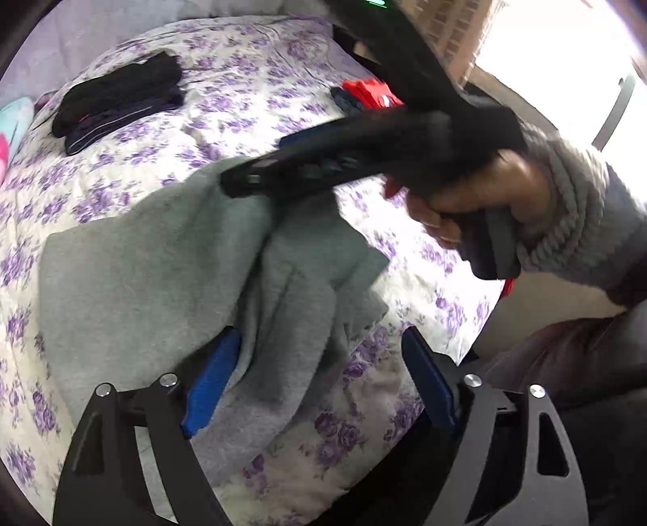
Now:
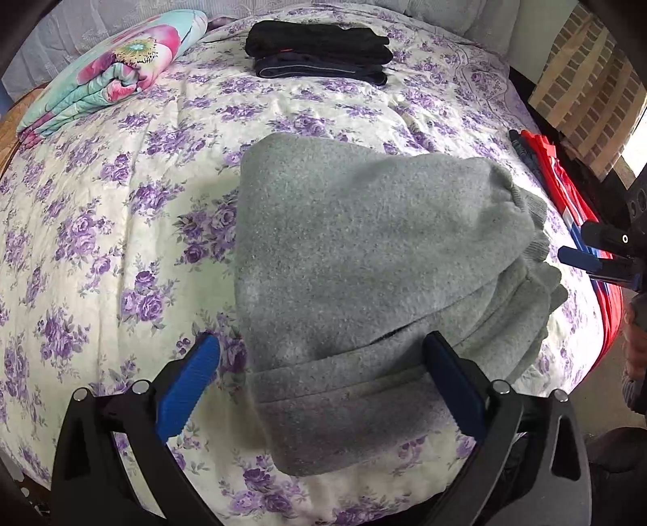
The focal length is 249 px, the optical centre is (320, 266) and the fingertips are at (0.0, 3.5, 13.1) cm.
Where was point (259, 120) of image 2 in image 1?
[66, 212]
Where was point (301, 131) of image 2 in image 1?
[95, 207]
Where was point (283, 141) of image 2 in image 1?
[52, 243]
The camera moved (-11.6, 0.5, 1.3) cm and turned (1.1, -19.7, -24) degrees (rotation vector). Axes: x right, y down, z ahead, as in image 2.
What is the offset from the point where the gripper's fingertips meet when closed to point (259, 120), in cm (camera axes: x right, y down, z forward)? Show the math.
In image 1: (66, 212)
Lens distortion: too large to triangulate
Estimated depth ≈ 26.0 cm
Right of the camera ≈ -7.4 cm
Down from the camera ≈ -17.7 cm
Offset = (right, down, depth) - fingertips = (-7.4, -17.7, 26.0) - (0.0, 3.5, 13.1) = (-7.4, -21.2, 12.9) cm
Would closing now pinch that exact spot? no
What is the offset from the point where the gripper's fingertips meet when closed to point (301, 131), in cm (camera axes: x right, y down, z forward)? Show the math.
In image 1: (95, 207)
Lens distortion: too large to triangulate
Estimated depth ≈ 25.8 cm
Right of the camera ≈ -2.2 cm
Down from the camera ≈ -15.7 cm
Offset = (right, down, depth) - fingertips = (-2.2, -15.7, 25.8) - (0.0, 3.5, 13.1) = (-2.2, -19.2, 12.7) cm
Would closing now pinch that exact spot? no
